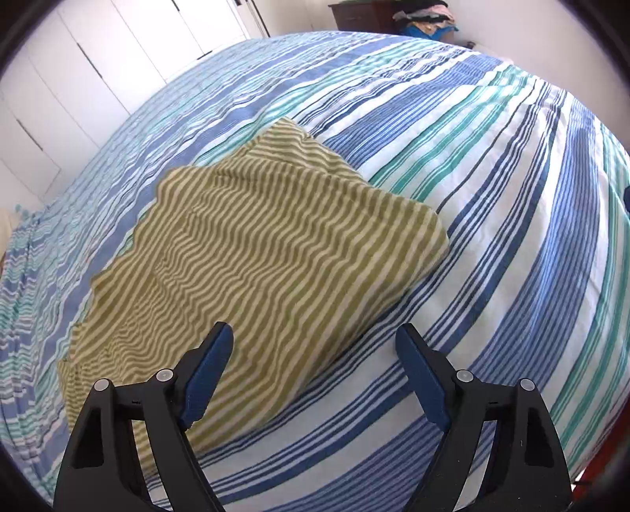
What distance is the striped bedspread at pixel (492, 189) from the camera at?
Close to 5.4 inches.
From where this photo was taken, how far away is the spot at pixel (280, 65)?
Close to 15.7 inches.
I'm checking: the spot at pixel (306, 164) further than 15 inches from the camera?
no
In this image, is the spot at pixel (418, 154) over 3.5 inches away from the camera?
yes
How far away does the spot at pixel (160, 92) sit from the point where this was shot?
The camera is 33.1 inches from the spot at pixel (160, 92).
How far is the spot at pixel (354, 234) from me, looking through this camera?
I'd estimate 6.0 inches.
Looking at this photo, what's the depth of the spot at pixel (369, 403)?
Around 4.5 inches.
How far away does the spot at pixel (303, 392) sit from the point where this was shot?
Around 5.0 inches.
